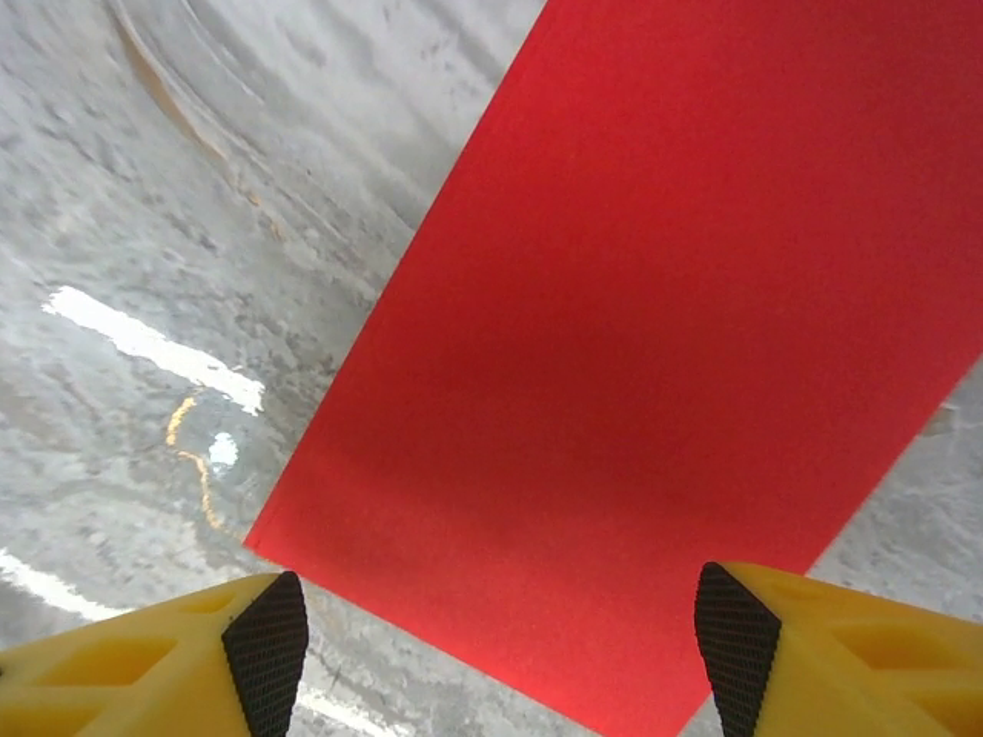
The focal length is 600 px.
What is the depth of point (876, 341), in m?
0.11
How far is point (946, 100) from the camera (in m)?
0.10
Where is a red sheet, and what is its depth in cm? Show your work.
Location: (681, 306)
Edges: (448, 181), (908, 439)
Apparent size = sqrt((908 - 448)^2 + (439 - 181)^2) = 527 px
Physical size: about 9.6 cm
Depth = focal length * physical size / apparent size = 600 * 9.6 / 527 = 10.9 cm
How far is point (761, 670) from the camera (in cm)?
7.4
